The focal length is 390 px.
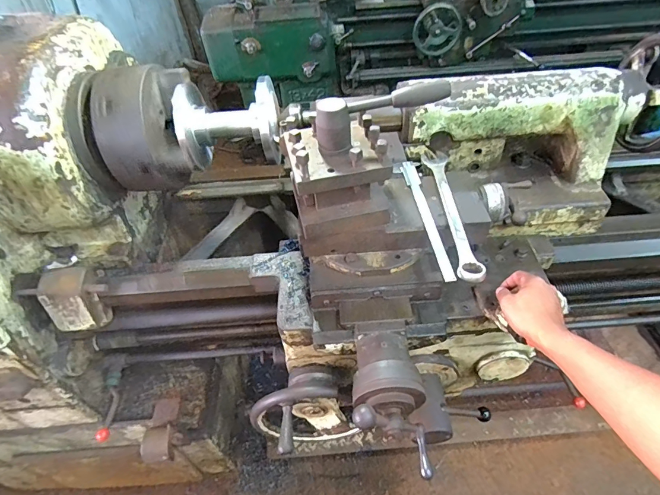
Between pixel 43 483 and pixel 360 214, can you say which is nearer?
pixel 360 214

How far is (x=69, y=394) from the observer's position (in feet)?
2.869

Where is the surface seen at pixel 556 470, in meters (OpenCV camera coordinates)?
(0.742, 0.729, 1.250)

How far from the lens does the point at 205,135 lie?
0.759 meters

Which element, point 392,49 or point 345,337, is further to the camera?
point 392,49

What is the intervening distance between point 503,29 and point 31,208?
2.062 meters

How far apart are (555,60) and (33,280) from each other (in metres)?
2.377

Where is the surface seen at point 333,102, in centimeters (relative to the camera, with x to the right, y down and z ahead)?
(0.6, -20.4, 55.1)

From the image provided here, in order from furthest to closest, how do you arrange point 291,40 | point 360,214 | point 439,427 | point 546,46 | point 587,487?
point 546,46 → point 291,40 → point 587,487 → point 439,427 → point 360,214

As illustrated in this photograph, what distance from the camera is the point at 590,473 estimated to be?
4.049 ft

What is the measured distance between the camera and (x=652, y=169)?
1054 mm

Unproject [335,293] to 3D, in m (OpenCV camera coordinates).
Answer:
(0.010, 0.077, 0.650)

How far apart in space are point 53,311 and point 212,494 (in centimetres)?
85.4

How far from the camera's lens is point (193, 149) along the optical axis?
0.734 metres

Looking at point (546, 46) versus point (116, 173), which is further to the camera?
point (546, 46)

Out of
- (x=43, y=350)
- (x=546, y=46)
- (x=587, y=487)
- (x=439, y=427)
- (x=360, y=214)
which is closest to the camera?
(x=360, y=214)

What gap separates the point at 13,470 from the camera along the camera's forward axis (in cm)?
118.1

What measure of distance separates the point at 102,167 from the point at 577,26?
2.416 meters

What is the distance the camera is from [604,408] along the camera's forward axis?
416mm

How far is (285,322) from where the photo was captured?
661 millimetres

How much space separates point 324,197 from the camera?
61.9 cm

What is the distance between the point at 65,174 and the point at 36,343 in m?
0.364

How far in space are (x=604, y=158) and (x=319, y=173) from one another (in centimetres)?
60.5
